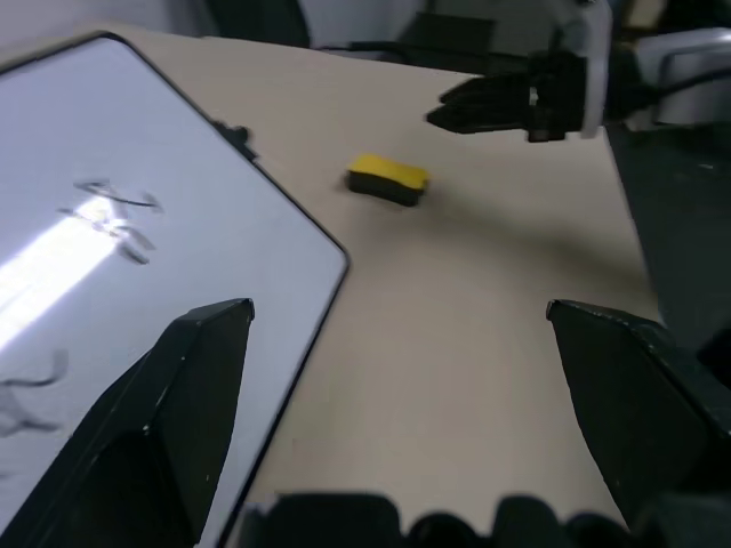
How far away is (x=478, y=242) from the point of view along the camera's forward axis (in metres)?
0.353

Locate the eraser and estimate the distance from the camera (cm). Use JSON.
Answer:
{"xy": [388, 179], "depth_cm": 37.7}

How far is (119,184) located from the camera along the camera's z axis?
0.690ft

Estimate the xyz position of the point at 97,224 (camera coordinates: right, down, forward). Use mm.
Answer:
(-117, -23, 196)

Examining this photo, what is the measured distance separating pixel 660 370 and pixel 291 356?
0.196 meters

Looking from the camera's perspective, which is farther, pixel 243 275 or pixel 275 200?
pixel 275 200

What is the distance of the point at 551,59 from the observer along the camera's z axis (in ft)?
0.979

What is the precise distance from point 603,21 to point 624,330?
0.285 meters

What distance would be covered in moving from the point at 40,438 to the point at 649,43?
1.256 feet

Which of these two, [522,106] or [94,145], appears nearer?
[94,145]

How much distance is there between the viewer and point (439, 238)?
1.161ft

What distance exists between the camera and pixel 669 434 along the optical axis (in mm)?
65

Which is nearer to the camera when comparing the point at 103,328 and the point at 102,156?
the point at 103,328

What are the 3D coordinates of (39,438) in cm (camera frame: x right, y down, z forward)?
(-11.2, 5.6, 15.3)

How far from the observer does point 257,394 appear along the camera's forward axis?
0.716ft

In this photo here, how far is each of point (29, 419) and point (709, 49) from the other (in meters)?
0.389

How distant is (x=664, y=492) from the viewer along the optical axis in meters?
0.066

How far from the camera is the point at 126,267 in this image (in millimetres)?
198
